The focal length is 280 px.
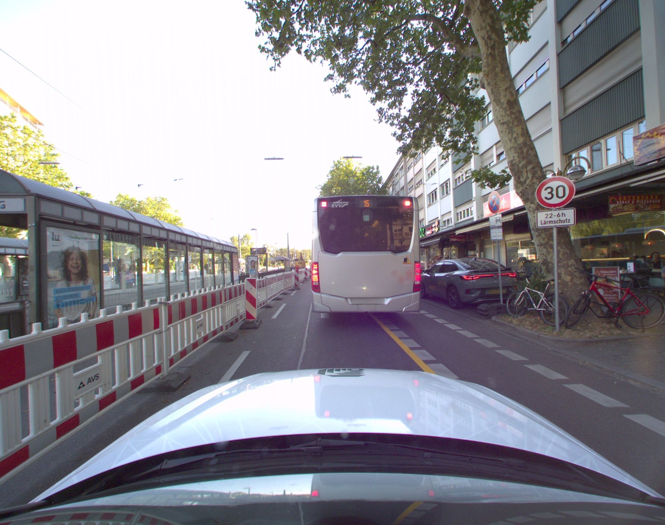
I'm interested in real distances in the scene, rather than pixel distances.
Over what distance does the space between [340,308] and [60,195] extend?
5849 mm

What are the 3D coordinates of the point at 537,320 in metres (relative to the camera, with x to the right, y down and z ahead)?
(4.46, 1.25, 6.05)

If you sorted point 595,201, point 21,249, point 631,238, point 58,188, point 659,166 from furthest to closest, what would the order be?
point 631,238 > point 21,249 > point 595,201 > point 659,166 > point 58,188

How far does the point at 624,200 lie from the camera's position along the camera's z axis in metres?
8.32

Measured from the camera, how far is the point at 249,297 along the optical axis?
23.4 ft

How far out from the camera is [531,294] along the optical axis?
21.4 feet

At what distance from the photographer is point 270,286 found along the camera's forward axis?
10967 mm

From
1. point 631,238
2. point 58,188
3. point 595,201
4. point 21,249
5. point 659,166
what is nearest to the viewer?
point 58,188

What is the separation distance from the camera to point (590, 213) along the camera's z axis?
1073 cm

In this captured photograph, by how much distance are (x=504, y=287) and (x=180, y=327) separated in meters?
8.25

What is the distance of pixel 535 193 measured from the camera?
5274 millimetres

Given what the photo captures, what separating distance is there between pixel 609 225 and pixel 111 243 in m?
19.7

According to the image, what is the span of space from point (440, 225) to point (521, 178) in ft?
69.5

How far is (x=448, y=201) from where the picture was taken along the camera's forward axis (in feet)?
80.2

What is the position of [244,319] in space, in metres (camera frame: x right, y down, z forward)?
(-2.35, 1.52, 7.67)

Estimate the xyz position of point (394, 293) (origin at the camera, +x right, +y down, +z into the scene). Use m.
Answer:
(1.42, 0.69, 6.37)

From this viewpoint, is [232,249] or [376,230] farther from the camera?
[232,249]

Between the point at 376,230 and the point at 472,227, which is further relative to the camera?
the point at 472,227

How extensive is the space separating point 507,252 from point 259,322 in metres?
15.5

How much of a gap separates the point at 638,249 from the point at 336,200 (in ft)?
60.9

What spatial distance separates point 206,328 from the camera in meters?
5.06

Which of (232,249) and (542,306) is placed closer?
(542,306)

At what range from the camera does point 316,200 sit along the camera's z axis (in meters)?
6.50
